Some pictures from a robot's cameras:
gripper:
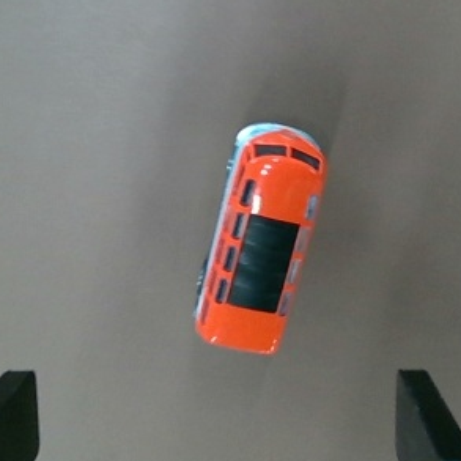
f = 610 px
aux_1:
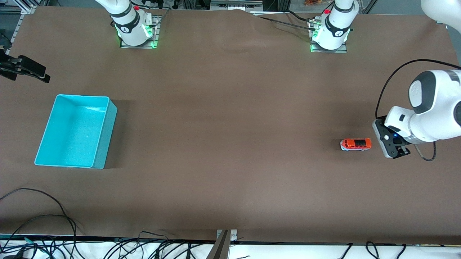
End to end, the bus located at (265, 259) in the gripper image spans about 12.4 centimetres.
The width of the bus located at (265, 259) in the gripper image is 5.0 centimetres.
